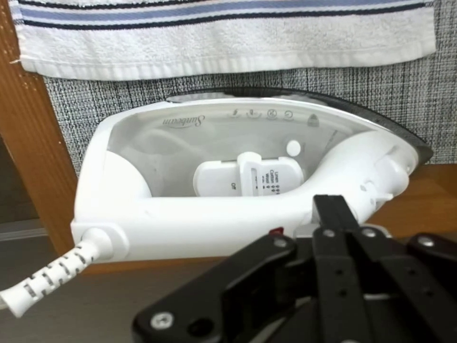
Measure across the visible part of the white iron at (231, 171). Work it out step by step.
True size ≈ 24.0 cm
Endpoints: (79, 181), (427, 159)
Apparent size = sqrt((427 - 79)^2 + (181 - 159)^2) = 349 px
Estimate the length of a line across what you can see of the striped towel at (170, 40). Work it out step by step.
True size ≈ 30.1 cm
Endpoints: (18, 40), (434, 40)
Apparent size = 434 - 18 = 416 px
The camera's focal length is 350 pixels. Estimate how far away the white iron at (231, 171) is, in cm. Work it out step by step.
Distance from the camera = focal length * true size / apparent size = 350 * 24.0 / 349 = 24.1 cm
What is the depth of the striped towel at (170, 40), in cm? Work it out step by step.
Distance from the camera = focal length * true size / apparent size = 350 * 30.1 / 416 = 25.3 cm
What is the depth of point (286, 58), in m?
0.258
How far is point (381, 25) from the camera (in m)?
0.249
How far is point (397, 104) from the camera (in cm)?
27.5
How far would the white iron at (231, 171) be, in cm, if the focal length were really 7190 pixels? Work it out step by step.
Distance from the camera = focal length * true size / apparent size = 7190 * 24.0 / 349 = 494.4 cm
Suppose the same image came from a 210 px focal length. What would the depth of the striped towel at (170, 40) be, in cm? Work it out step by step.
Distance from the camera = focal length * true size / apparent size = 210 * 30.1 / 416 = 15.2 cm
